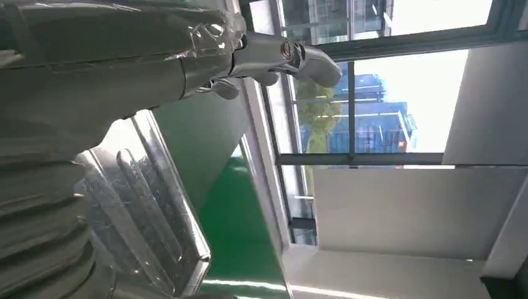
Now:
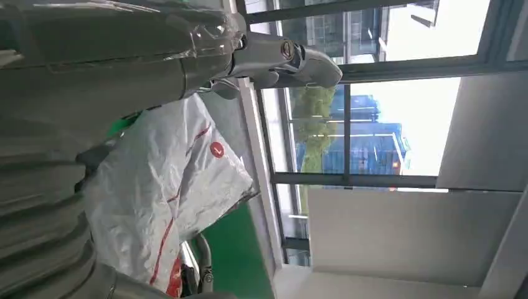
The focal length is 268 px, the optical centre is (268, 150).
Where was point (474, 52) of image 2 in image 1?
[484, 22]
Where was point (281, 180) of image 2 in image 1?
[286, 161]
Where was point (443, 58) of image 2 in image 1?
[450, 31]
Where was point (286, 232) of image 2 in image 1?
[292, 212]
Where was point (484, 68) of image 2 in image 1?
[494, 39]
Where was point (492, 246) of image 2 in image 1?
[498, 221]
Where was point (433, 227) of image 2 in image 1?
[438, 204]
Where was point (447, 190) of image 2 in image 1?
[453, 167]
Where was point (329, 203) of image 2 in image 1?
[334, 183]
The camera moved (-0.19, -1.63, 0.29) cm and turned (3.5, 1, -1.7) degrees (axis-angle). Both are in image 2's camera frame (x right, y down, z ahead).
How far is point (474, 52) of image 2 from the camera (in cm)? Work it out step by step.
In image 1: (484, 22)
Lens distortion: small
Corrected for the turn = (484, 22) rotated by (-3.5, -1, 1.7) degrees = (474, 49)
Parallax in y = 49 - 52 = -3 px, too small to triangulate
Estimated depth ~ 201.3 cm
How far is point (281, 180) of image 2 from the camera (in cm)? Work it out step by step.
In image 1: (286, 161)
Lens distortion: small
Corrected for the turn = (286, 161) rotated by (-3.5, -1, 1.7) degrees = (281, 178)
Parallax in y = 178 - 180 = -2 px, too small to triangulate
Estimated depth ~ 309.8 cm
